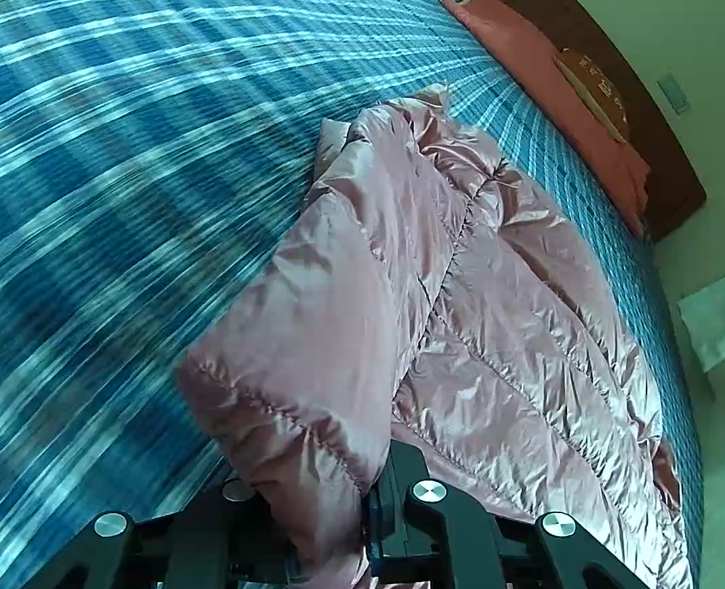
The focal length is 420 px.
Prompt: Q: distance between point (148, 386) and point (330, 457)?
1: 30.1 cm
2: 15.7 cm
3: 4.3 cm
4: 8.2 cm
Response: 4

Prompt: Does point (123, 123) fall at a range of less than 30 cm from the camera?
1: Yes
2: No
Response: 1

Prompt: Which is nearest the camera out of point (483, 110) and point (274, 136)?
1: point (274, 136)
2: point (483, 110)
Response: 1

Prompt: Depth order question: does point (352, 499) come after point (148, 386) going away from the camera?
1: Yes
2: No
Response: 2

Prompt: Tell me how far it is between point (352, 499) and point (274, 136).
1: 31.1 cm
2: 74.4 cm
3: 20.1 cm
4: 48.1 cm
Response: 3

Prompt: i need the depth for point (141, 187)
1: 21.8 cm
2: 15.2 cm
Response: 2

